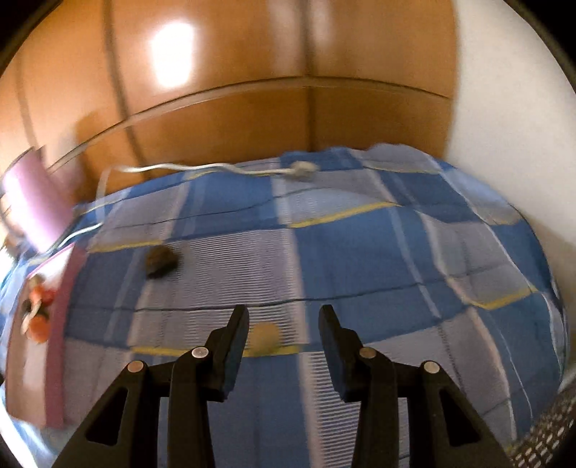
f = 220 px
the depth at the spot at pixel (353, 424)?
approximately 116 mm
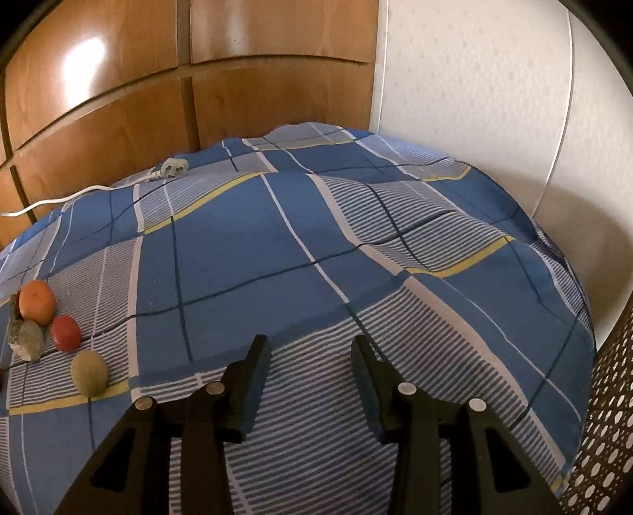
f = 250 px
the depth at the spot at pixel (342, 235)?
approximately 194 mm
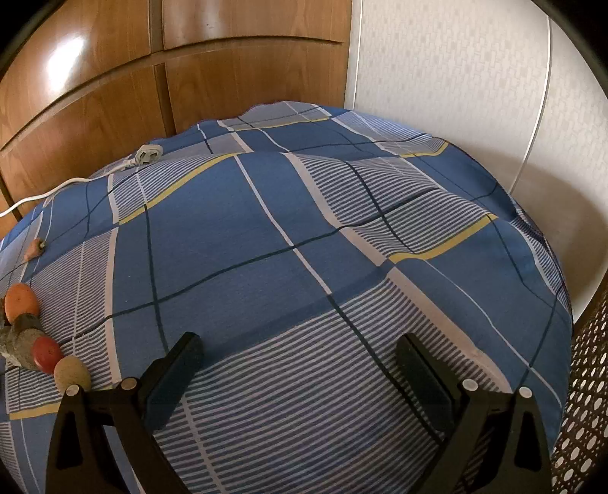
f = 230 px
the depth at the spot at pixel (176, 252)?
approximately 148 mm
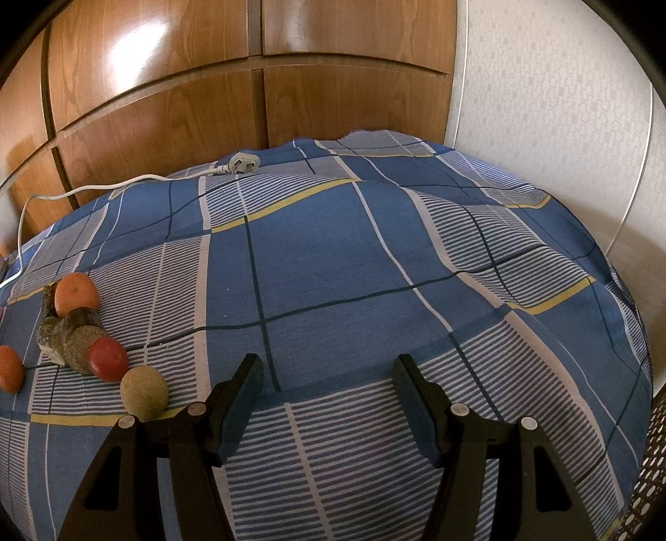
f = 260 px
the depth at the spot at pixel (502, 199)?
approximately 268 mm
